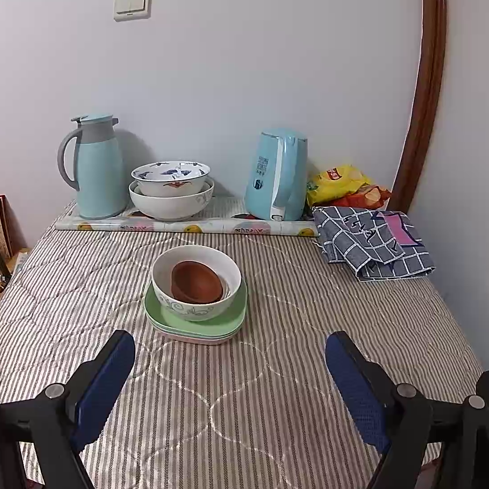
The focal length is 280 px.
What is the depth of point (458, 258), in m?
0.53
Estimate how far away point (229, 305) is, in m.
0.38
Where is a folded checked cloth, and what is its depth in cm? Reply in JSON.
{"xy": [374, 242], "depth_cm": 54.6}
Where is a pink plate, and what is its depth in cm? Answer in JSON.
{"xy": [190, 339], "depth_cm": 36.0}
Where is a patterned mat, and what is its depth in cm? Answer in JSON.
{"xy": [190, 227], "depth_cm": 57.1}
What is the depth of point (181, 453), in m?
0.25
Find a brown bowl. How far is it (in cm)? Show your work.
Pixel: (197, 280)
Opposite edges: (170, 282), (225, 282)
Size in pixels = 225 − 170 = 55 px
Actual size ≈ 7.8 cm
Depth = focal length × actual size ÷ size in pixels = 280 × 7.8 ÷ 55 = 39.7 cm
